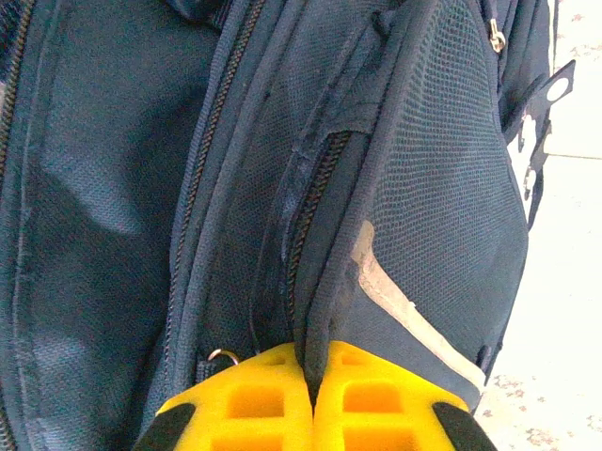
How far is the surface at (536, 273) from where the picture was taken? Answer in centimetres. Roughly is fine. 65 centimetres
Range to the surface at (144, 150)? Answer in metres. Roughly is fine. 0.10 metres
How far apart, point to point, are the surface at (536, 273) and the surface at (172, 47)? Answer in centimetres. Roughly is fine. 73 centimetres
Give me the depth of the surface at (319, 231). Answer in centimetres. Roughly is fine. 8 centimetres
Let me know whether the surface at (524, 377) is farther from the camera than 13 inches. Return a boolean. true
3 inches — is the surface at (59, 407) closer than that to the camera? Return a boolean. false
